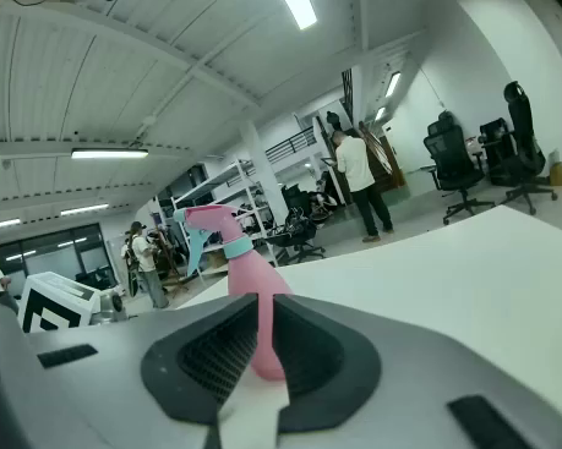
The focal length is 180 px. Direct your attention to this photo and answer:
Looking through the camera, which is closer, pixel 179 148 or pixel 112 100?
pixel 112 100

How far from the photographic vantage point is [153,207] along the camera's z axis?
4.49m

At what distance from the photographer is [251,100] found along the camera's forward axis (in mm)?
2606

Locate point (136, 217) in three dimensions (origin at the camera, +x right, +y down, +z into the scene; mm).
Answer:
(-4080, -131, 4331)

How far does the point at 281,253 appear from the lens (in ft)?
10.19

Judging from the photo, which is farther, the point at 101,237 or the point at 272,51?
the point at 101,237

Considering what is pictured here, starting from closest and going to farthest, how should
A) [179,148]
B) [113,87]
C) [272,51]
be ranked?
1. [113,87]
2. [272,51]
3. [179,148]

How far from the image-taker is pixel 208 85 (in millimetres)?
1989

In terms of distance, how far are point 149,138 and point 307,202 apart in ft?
9.55

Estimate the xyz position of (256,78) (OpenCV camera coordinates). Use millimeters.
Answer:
(-329, -2214, 2298)

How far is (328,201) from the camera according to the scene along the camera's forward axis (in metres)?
4.13

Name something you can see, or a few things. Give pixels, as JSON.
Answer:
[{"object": "bottle", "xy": [258, 286]}]

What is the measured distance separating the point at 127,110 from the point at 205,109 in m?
1.21

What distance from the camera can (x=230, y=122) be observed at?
3.15 meters

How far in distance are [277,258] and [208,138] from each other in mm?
2763

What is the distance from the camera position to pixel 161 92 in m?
1.71

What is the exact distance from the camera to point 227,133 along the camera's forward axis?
3.24 m

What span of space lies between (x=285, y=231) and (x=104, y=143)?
312.3 cm
